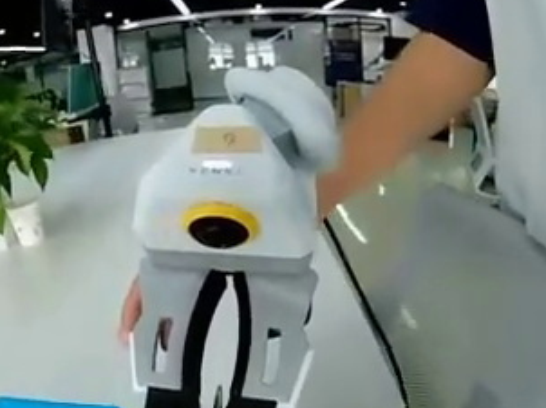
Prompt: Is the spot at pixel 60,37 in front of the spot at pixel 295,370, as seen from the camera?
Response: No

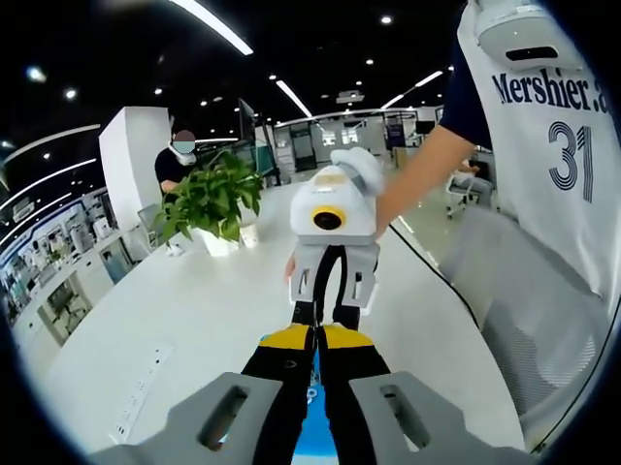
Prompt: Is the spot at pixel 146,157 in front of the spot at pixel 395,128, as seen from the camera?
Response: Yes

